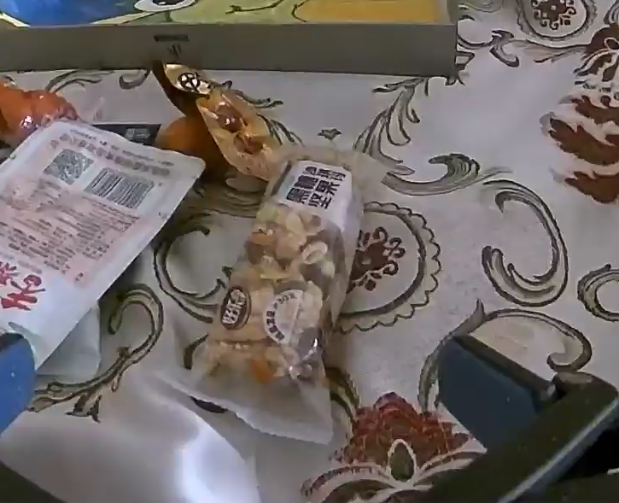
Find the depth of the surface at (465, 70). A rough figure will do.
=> Approximately 38 cm.
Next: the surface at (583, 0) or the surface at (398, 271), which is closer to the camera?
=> The surface at (398, 271).
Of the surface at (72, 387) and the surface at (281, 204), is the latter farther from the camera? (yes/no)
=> Yes.
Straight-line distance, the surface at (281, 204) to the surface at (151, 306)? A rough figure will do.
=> Approximately 7 cm.
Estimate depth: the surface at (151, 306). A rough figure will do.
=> Approximately 24 cm.
